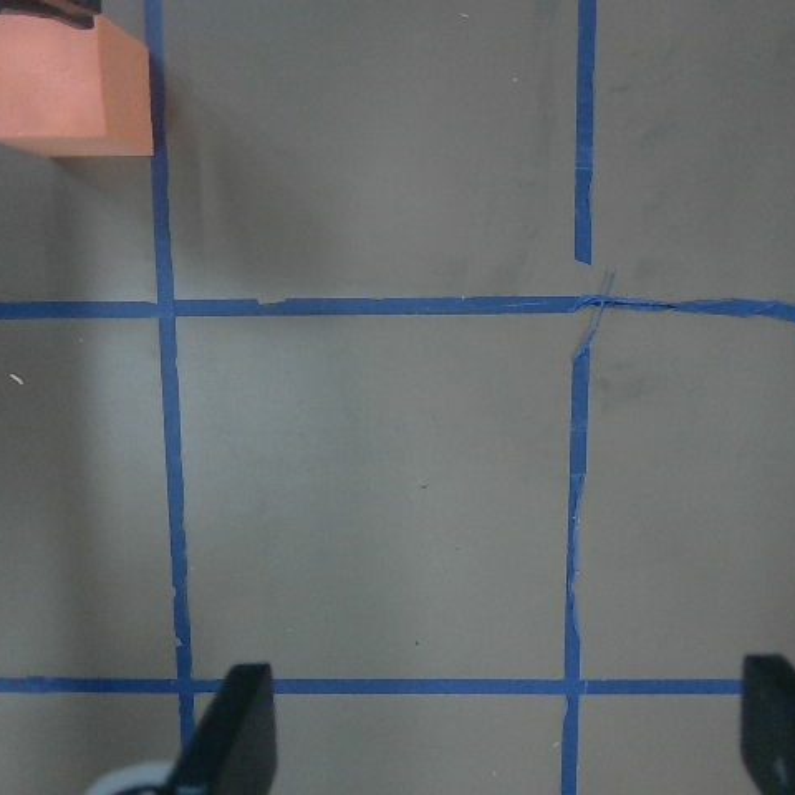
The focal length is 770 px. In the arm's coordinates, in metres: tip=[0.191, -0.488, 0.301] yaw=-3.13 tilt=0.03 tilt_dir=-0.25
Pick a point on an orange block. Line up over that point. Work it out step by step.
Orange block: pixel (68, 95)
Going straight down, the gripper lands at: (483, 450)
Gap right in the image: about -0.208 m
Gap up in the image: about 0.193 m
Image right, in the arm's axes = (cos(yaw), sin(yaw)) = (cos(-3.13), sin(-3.13)) = (-1.000, -0.012)
Image up, in the arm's axes = (-sin(yaw), cos(yaw)) = (0.012, -1.000)
Move = gap right * image right + gap up * image up = -0.208 * (-1.000, -0.012) + 0.193 * (0.012, -1.000) = (0.210, -0.191) m
Goal = tip + move = (0.191, -0.488) + (0.210, -0.191) = (0.401, -0.679) m
Length of the move = sqrt(0.210^2 + (-0.191)^2) = 0.284 m
Lined up before the move (within 0.02 m)? 0.284 >= 0.02, so no
